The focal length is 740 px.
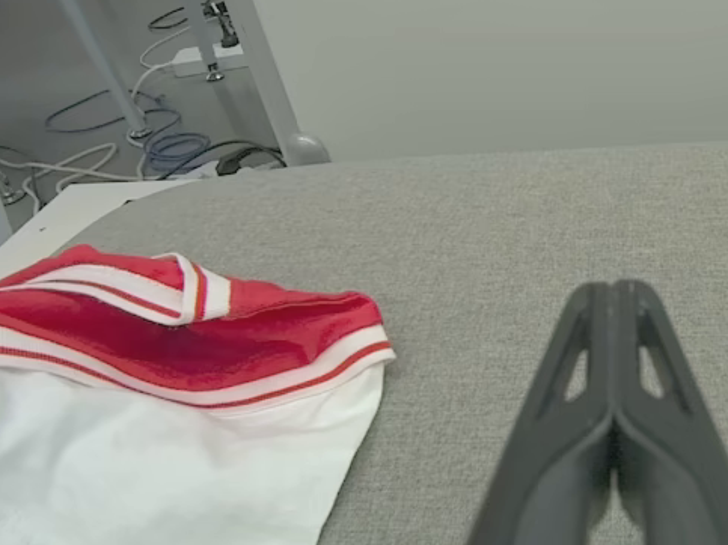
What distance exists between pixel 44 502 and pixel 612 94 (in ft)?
1.803

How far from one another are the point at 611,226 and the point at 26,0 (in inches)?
101.46

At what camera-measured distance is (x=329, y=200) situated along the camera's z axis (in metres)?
0.459

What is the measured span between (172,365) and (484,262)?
14.1 centimetres

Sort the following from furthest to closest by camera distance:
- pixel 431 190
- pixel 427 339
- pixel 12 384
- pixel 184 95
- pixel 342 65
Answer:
pixel 184 95 > pixel 342 65 > pixel 431 190 > pixel 427 339 > pixel 12 384

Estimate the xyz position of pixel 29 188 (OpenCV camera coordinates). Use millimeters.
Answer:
(-544, -143, 1430)

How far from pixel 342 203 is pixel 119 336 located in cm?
16.5

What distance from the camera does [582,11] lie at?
60.7 centimetres

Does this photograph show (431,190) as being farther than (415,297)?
Yes

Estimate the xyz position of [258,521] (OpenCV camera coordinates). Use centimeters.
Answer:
(-3.4, 8.3, 26.7)

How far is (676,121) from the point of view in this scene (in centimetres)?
63.9

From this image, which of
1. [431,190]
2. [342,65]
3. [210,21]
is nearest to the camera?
[431,190]

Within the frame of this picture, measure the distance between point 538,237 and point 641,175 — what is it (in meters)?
0.082

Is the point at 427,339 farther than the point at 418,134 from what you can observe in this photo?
No

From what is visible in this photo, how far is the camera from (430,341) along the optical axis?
0.327 metres

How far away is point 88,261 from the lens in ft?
1.108

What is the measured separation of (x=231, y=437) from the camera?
0.291 metres

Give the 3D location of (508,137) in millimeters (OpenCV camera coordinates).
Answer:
(138, -134, 717)

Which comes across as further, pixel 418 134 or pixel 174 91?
pixel 174 91

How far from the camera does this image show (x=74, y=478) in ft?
0.905

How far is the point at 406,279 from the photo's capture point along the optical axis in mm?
366

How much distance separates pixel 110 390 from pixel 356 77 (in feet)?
1.650

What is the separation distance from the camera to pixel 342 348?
1.023 ft
